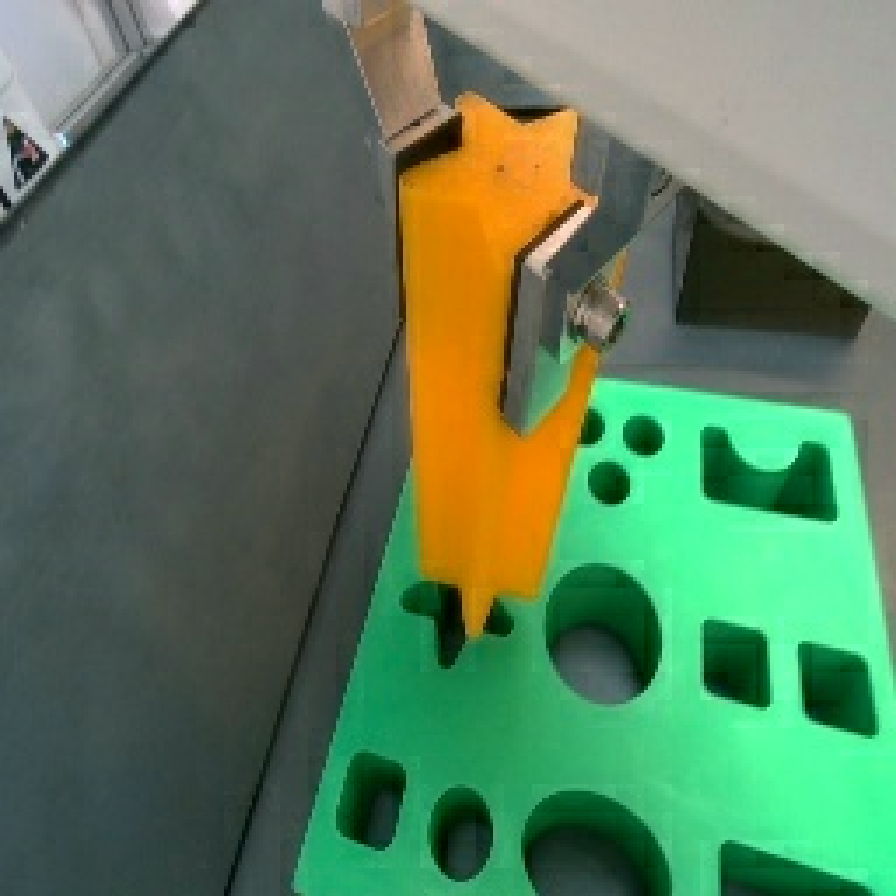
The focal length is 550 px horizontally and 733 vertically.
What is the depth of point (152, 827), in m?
0.252
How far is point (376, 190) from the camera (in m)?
0.455
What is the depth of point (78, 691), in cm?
24.5
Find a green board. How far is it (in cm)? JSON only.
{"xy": [719, 547], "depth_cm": 26.5}
